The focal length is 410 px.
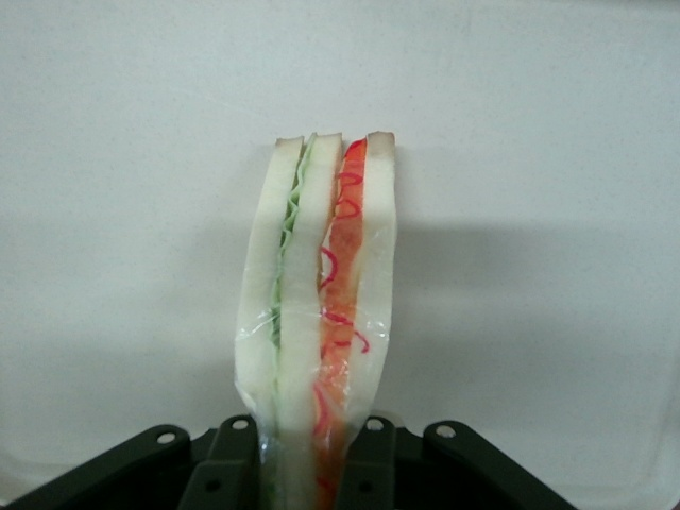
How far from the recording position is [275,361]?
11.6 cm

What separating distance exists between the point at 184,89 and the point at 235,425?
13.1 centimetres

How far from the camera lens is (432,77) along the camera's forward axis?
0.546 ft

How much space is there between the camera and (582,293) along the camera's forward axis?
0.186m

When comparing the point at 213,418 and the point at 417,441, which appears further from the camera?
the point at 213,418

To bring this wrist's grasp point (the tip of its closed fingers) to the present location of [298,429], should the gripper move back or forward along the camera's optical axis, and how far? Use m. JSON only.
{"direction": "back", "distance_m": 0.053}

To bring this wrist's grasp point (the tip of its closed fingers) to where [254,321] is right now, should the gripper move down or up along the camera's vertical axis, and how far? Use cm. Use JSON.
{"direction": "up", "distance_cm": 3.4}

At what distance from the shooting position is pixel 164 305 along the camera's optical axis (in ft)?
0.619

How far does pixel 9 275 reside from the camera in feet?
0.602

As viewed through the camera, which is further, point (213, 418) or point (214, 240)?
point (213, 418)

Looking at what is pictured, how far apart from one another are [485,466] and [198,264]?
140 mm

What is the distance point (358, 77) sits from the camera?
167mm

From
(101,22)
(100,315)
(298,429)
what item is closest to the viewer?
(298,429)

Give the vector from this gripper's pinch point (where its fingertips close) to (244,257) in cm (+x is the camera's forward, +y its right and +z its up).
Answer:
(2.1, -3.2, 5.4)

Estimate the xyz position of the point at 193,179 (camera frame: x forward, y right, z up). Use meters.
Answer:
(0.176, -0.064, 0.035)

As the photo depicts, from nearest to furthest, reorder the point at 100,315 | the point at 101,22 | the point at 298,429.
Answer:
the point at 298,429 < the point at 101,22 < the point at 100,315

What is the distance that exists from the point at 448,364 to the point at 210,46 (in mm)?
172

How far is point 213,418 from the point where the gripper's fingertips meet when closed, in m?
0.070

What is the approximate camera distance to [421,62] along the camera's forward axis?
165 mm

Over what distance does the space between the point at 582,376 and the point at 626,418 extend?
1.33 inches

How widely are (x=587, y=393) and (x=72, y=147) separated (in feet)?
0.846

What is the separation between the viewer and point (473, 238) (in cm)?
18.0

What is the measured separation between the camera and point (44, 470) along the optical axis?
0.208 m

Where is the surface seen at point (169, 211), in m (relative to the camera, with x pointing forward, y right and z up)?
(0.179, -0.075, 0.021)

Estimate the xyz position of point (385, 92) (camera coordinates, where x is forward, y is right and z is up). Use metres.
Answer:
(0.168, 0.017, 0.069)

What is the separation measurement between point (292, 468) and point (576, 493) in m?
0.179

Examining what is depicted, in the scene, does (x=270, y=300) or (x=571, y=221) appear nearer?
(x=270, y=300)
